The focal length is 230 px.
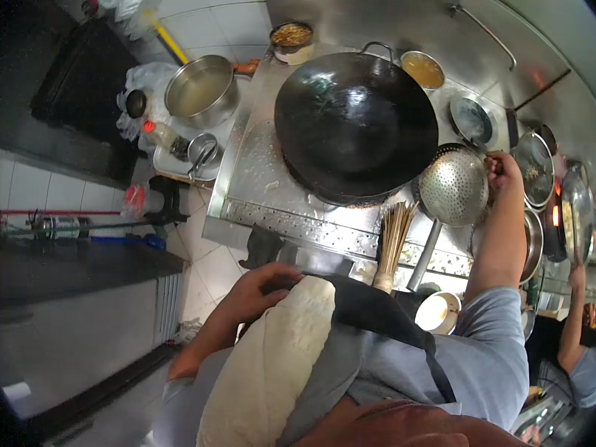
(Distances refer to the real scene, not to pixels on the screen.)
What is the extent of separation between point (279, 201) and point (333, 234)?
197 millimetres

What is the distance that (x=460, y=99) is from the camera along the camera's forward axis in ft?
2.002

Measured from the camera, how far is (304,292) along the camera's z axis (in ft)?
0.869

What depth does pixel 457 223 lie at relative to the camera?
0.601m

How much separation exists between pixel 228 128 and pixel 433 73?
2.640 feet

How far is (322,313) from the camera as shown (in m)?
0.241

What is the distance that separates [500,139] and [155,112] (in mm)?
1615

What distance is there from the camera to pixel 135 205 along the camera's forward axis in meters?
1.020

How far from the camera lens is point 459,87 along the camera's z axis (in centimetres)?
64.2

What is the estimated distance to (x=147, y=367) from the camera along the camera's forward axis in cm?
95.1

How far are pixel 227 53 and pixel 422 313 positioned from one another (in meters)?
1.388

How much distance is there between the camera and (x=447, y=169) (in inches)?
23.11

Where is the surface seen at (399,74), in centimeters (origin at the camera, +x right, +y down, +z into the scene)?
(29.3, -43.1, 51.1)

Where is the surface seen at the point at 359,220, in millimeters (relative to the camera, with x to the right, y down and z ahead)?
(190, -7, 696)

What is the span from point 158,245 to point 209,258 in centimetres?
36.1

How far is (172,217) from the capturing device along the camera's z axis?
1370 mm

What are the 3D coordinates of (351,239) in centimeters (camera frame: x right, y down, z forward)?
(16.3, 4.8, 68.3)
